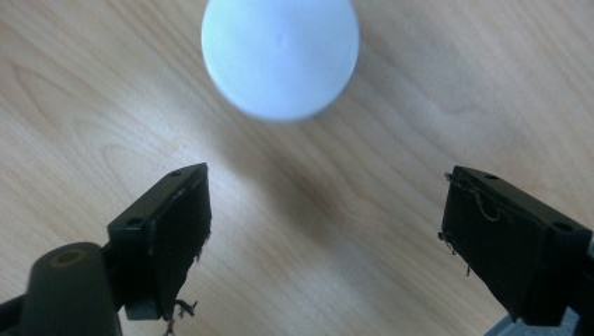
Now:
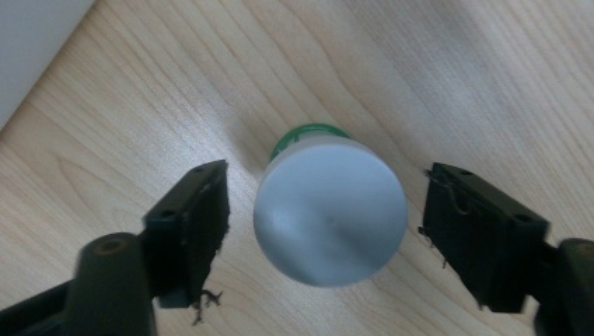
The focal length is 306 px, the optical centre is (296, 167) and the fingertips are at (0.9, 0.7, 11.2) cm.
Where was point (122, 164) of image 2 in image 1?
[84, 71]
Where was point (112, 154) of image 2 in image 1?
[73, 60]
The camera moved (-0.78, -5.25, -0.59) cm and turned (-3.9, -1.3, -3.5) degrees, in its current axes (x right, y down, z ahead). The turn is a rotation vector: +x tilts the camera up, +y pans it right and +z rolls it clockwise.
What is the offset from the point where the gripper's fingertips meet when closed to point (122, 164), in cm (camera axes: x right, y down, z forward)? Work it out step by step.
Same point in image 1: (84, 71)
Lens distortion: small
With the camera's turn undone = (84, 71) rotated by (3.9, 1.3, 3.5) degrees = (96, 36)
Parallax in y = 36 - 164 = -128 px
Pixels from centre = 36 - 167 = -131 px
Depth = (focal length * move down - pixels from centre * move ahead) / parallax = (306 * (-5.25) - (-131) * (-0.59)) / (-128) = (-1606.5 - 77.29) / (-128) = -1683.79 / (-128) = 13.2 cm
Right of the camera = (x - centre x) * depth / focal length = (122 - 296) * 13.2 / 306 = -7.5 cm
Down from the camera = (y - centre y) * depth / focal length = (164 - 167) * 13.2 / 306 = -0.1 cm
From the fingertips = (right, down, depth) - fingertips = (-7.5, -0.1, 13.2) - (0.9, 0.7, 11.2) = (-8.4, -0.8, 2.0) cm
Would the fingertips close on that exact spot? no
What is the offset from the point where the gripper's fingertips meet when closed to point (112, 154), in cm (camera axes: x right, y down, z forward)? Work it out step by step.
Same point in image 1: (73, 60)
Lens distortion: small
With the camera's turn undone = (73, 60) rotated by (3.9, 1.3, 3.5) degrees = (85, 24)
Parallax in y = 24 - 154 = -130 px
Pixels from centre = 24 - 167 = -143 px
Depth = (focal length * move down - pixels from centre * move ahead) / parallax = (306 * (-5.25) - (-143) * (-0.59)) / (-130) = (-1606.5 - 84.37) / (-130) = -1690.87 / (-130) = 13.0 cm
Right of the camera = (x - centre x) * depth / focal length = (112 - 296) * 13.0 / 306 = -7.8 cm
Down from the camera = (y - centre y) * depth / focal length = (154 - 167) * 13.0 / 306 = -0.6 cm
From the fingertips = (right, down, depth) - fingertips = (-7.8, -0.6, 13.0) - (0.9, 0.7, 11.2) = (-8.7, -1.3, 1.8) cm
Would the fingertips close on that exact spot? no
